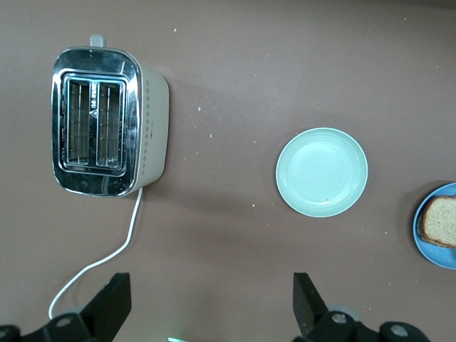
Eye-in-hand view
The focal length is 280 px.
If the hand sits mid-frame, which side of it, right or left, has more room to spare because of the toaster? right
If the toaster were pushed sideways toward the image's middle, would it go left or right? right
